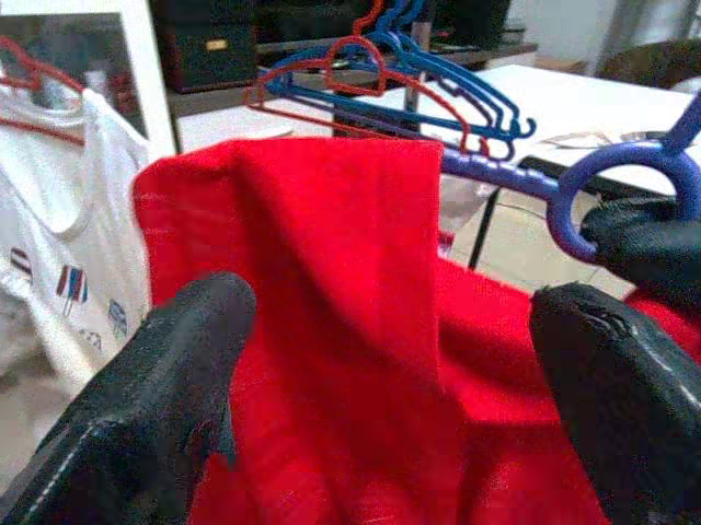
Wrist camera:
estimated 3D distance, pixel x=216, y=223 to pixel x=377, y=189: 7.3 centimetres
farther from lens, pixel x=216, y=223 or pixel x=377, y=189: pixel x=216, y=223
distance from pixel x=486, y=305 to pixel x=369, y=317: 4.2 centimetres
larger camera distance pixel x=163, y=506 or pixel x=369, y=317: pixel x=369, y=317
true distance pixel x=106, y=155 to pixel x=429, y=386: 31.6 centimetres
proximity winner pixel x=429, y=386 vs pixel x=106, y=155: pixel x=429, y=386
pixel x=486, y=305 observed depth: 15.9 centimetres
